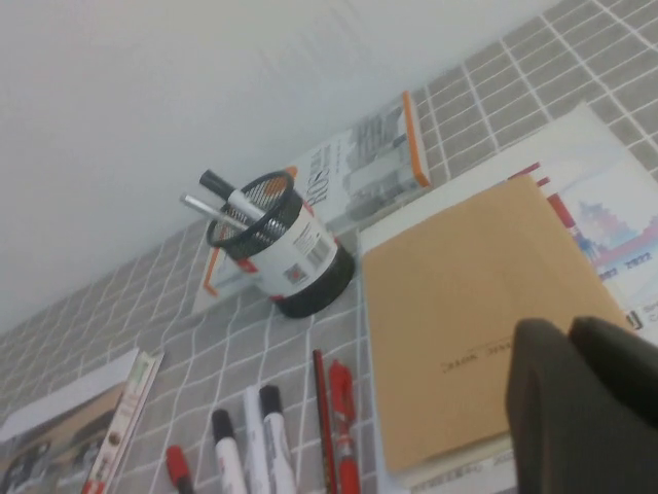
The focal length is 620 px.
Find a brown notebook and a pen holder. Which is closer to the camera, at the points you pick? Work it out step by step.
Brown notebook: pixel (491, 261), depth ≈ 40.1 cm
Pen holder: pixel (289, 254), depth ≈ 49.5 cm
Compare the depths: 40.1 < 49.5
Answer: brown notebook
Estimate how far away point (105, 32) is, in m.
0.73
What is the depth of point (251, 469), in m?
0.42
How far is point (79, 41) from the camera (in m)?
0.73
